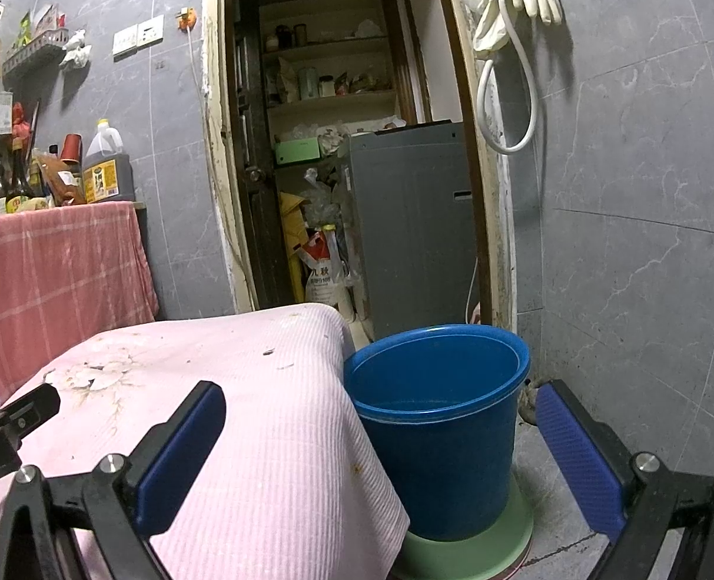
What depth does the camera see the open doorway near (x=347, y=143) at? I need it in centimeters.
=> around 120.2 centimeters
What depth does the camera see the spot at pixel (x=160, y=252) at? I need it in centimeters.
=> around 87.0 centimeters
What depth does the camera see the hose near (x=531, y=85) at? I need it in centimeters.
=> around 70.2 centimeters
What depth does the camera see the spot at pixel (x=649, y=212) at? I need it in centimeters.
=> around 48.5 centimeters
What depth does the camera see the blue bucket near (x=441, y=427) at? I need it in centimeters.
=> around 36.9 centimeters
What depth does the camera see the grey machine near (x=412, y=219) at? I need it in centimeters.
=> around 127.1 centimeters
